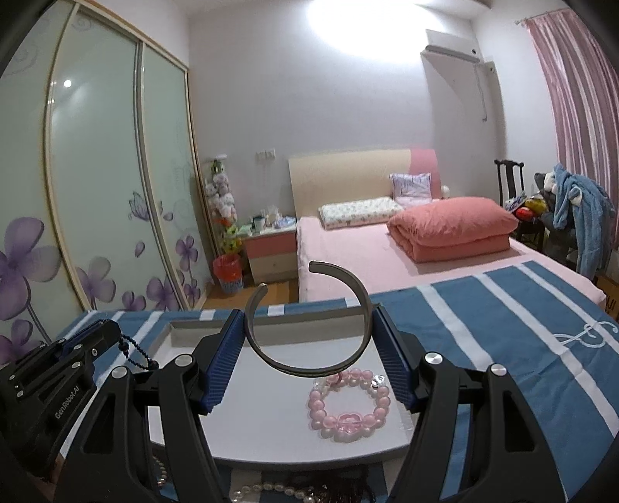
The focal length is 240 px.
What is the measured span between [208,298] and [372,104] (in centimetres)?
232.8

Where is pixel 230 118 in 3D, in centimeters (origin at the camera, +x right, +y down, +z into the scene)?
(-73.8, -124.0, 189.2)

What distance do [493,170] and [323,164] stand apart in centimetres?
205.8

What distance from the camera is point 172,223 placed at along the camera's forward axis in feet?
5.059

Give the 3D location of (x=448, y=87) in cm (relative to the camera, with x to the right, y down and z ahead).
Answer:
(149.4, -176.9, 179.2)

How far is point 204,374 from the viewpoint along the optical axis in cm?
6.8

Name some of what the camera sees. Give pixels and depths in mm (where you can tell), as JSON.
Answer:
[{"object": "pink bead bracelet", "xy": [350, 406]}, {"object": "white tray", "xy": [402, 424], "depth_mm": 163}, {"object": "open metal bangle", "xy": [310, 321]}]

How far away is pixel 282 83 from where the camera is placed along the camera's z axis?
5.905 feet

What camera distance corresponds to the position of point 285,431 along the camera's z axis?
0.176 metres

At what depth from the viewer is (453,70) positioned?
5.602 feet

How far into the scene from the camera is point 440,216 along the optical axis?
42.11 inches

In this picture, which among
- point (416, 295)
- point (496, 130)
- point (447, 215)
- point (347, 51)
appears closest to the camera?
point (416, 295)

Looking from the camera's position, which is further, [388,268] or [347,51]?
[347,51]

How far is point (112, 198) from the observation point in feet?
3.019

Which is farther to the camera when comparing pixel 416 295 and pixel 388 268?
pixel 388 268

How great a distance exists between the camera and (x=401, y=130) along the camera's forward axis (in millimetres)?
1976

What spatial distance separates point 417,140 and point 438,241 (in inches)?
59.42

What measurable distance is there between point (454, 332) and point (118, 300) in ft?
4.385
